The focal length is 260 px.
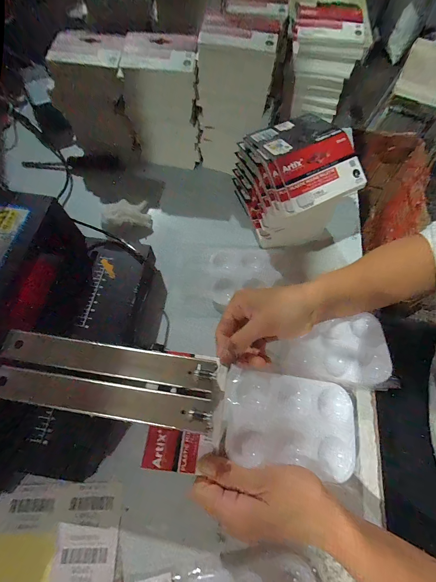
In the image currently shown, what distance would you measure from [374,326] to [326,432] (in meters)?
0.143

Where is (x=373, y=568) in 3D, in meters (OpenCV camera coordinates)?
(0.113, 0.201, 0.187)

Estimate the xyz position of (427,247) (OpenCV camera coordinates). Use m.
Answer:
(0.238, -0.049, 0.293)

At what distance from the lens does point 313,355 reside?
30.0 centimetres

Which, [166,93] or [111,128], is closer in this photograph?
[166,93]

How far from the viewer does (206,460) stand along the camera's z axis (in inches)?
8.83

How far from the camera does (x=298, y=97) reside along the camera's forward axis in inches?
18.16

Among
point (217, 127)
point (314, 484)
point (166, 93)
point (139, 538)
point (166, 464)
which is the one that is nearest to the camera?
point (314, 484)

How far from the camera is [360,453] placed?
29.1cm

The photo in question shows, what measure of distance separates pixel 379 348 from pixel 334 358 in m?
0.055

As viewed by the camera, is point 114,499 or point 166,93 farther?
point 166,93

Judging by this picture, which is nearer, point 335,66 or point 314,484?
point 314,484

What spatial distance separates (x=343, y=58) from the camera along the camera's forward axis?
0.409 meters

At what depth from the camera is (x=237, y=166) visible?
402mm

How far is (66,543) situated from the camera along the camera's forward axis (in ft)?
0.831

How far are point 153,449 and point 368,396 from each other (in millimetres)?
256

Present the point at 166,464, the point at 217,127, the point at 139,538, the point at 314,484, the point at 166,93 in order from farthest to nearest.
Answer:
the point at 217,127 > the point at 166,93 > the point at 139,538 > the point at 166,464 > the point at 314,484

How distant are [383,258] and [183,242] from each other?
0.265 metres

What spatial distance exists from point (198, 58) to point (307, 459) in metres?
0.485

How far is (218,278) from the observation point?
36.7 centimetres

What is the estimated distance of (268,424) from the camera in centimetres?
24.4

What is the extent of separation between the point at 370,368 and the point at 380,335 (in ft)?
0.135

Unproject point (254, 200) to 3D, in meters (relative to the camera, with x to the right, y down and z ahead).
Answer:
(0.053, -0.130, 0.369)
